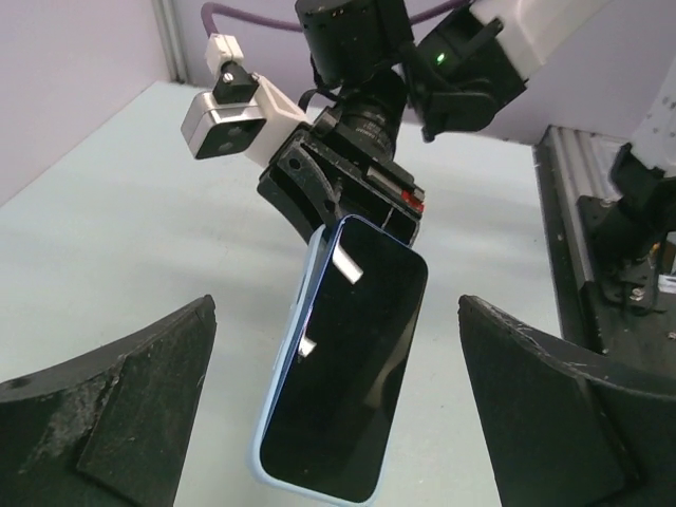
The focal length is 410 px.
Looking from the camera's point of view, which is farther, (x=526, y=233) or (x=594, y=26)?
(x=594, y=26)

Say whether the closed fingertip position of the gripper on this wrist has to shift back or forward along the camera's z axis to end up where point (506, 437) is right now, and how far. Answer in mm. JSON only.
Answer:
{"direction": "back", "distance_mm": 40}

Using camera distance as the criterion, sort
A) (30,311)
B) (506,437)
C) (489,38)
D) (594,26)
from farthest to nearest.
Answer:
(594,26) → (30,311) → (489,38) → (506,437)

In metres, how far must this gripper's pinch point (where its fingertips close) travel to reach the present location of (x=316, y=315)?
0.07

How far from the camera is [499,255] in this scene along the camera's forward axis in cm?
52.8

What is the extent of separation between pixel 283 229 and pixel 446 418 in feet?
0.98

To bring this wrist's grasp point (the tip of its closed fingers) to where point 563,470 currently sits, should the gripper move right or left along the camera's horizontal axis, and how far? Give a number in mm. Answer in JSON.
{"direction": "right", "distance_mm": 46}

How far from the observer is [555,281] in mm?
506

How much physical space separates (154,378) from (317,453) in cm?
12.0

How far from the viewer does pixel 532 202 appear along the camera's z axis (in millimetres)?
609

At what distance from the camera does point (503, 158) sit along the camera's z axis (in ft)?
2.25

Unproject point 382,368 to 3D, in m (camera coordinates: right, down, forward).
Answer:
(0.022, 0.061, 0.226)

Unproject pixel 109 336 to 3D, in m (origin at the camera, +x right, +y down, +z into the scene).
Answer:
(-0.236, 0.081, 0.416)

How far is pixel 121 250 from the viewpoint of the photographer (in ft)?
1.63

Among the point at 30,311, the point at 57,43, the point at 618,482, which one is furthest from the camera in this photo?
the point at 57,43

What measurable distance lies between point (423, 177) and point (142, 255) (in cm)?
40.9

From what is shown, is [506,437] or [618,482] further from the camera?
[506,437]

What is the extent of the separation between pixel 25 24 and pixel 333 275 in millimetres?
563

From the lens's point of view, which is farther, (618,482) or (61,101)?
(61,101)

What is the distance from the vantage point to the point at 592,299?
477mm

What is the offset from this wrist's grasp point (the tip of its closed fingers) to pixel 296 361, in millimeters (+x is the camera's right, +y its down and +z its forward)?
(-21, 34, 55)

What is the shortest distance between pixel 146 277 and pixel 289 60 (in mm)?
508

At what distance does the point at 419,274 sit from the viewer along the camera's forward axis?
10.20 inches

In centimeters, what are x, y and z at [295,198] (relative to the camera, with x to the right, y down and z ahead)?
(-3.1, -3.9, 27.7)

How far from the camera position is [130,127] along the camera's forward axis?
2.255ft

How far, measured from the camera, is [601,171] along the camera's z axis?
0.66 meters

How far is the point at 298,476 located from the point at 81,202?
520mm
